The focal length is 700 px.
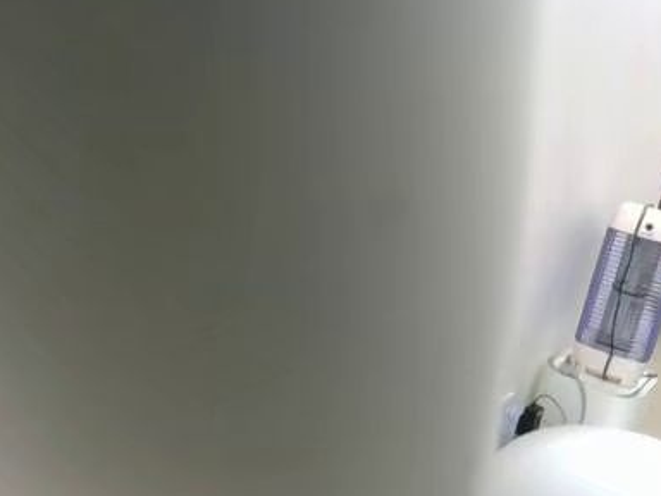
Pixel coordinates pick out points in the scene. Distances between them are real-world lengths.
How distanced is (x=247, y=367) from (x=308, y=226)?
0.052 ft

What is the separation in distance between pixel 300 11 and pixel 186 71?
13 millimetres

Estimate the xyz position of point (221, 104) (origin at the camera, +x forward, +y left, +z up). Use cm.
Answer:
(6.5, 1.0, 1.3)

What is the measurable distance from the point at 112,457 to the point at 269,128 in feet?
0.12

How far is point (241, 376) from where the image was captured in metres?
0.07

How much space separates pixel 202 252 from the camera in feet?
0.22

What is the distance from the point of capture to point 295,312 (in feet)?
0.24

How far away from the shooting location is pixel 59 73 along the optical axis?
6.2 cm

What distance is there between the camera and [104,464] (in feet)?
0.23

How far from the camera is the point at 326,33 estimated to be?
2.68 inches

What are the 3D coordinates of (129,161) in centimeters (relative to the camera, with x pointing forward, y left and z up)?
(6.3, 1.7, 0.7)

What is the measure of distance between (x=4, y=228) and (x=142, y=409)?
21 mm

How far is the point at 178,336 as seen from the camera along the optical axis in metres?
0.07

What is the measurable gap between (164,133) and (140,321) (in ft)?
0.06

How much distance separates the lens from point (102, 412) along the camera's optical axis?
2.76 inches

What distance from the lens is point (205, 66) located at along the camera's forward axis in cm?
6.4

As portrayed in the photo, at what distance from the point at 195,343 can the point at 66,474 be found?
0.064 ft

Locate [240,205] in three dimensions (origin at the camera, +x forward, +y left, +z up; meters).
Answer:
(0.067, 0.008, 0.004)
